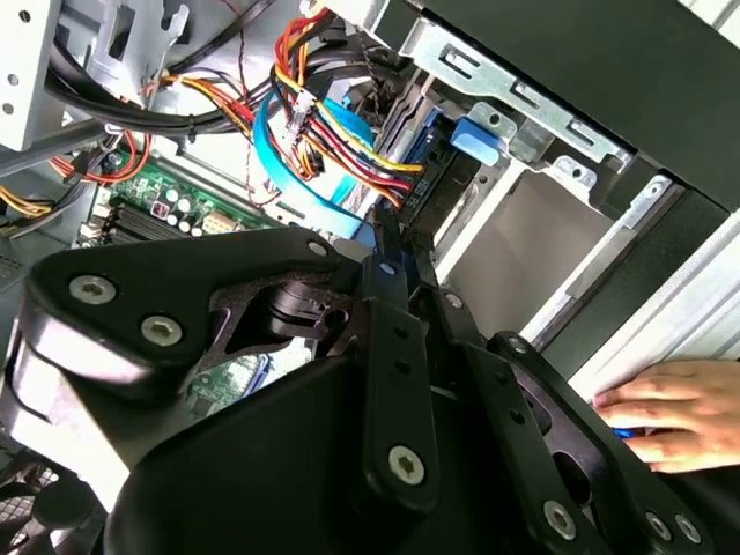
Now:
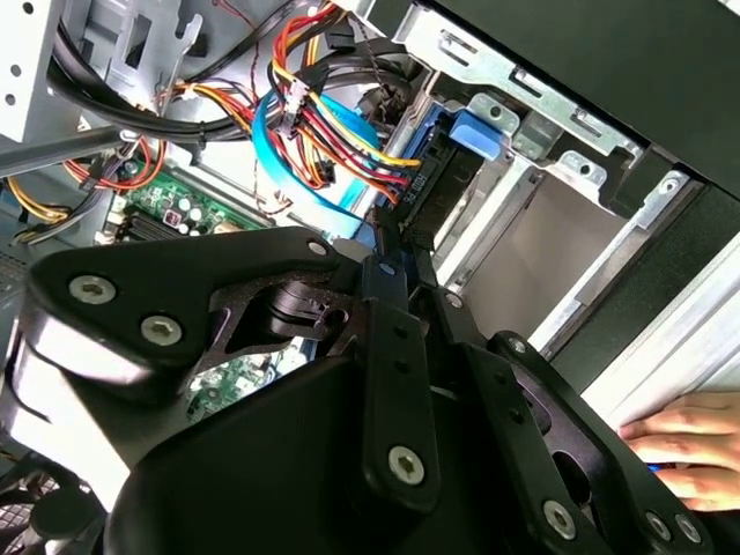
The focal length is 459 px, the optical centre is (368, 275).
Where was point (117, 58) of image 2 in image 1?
[100, 49]
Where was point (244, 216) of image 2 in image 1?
[233, 206]
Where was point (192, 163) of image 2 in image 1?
[178, 153]
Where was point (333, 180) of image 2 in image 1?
[323, 170]
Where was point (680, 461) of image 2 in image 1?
[649, 426]
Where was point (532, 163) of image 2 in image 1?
[527, 167]
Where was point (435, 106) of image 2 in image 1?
[433, 109]
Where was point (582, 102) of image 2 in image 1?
[577, 113]
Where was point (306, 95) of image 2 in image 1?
[313, 105]
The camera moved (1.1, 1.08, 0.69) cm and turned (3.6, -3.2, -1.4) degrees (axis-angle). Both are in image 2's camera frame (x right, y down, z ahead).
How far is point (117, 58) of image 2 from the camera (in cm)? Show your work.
Match in image 1: (100, 49)
Lens distortion: small
With the camera's turn undone = (100, 49) rotated by (-3.6, 3.2, 1.4) degrees = (145, 84)
Disparity in x = 145 − 117 = 28 px
Pixels from centre = 145 − 368 = -223 px
Depth = (focal length × move right − pixels from centre × move ahead) ÷ disparity = (459 × 1.1 − (-223) × 0.69) ÷ 28 = (504.9 − (-153.87)) ÷ 28 = 658.77 ÷ 28 = 23.5 cm
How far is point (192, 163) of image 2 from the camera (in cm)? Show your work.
Match in image 1: (178, 153)
Lens distortion: small
With the camera's turn undone = (178, 153) rotated by (-3.6, 3.2, 1.4) degrees = (212, 181)
Disparity in x = 212 − 192 = 20 px
Pixels from centre = 212 − 368 = -156 px
Depth = (focal length × move right − pixels from centre × move ahead) ÷ disparity = (459 × 1.1 − (-156) × 0.69) ÷ 20 = (504.9 − (-107.64)) ÷ 20 = 612.54 ÷ 20 = 30.6 cm
